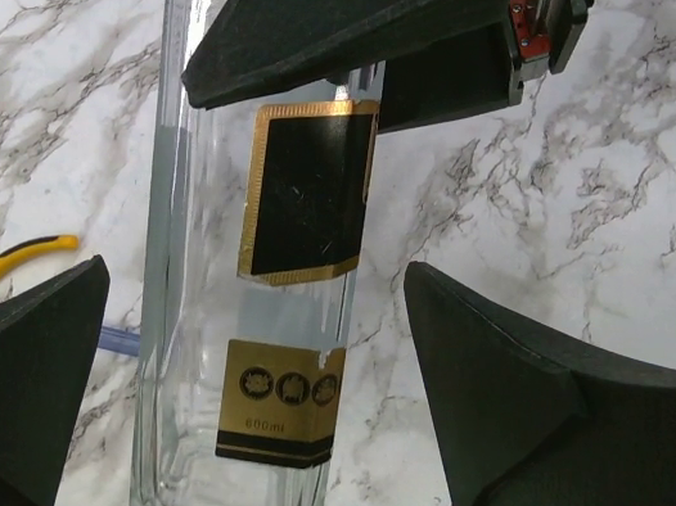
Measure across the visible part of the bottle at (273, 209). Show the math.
Actual span ≈ 6.3 cm
Endpoints: (151, 200), (362, 217)
Span in the image = √((362 − 151)² + (217 − 200)²) = 212 px
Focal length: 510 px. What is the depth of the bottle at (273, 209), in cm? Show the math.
Distance = focal length × actual span / span in the image = 510 × 6.3 / 212 = 15.2 cm
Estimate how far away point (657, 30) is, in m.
0.402
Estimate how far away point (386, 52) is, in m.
0.116
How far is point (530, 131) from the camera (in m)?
0.379
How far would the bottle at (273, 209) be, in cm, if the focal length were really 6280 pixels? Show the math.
Distance = focal length × actual span / span in the image = 6280 × 6.3 / 212 = 186.6 cm
